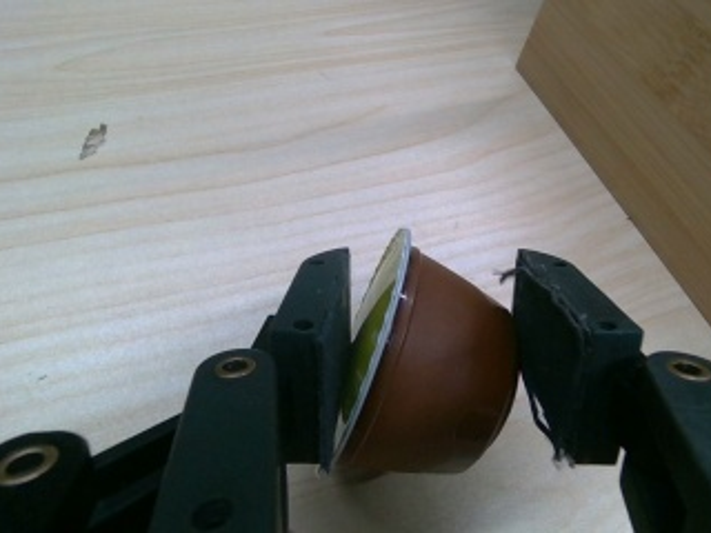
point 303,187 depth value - 0.16 metres
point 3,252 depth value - 0.14 metres
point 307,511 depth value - 0.11 metres
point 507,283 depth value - 0.15 metres
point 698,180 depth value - 0.14 metres
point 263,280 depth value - 0.14 metres
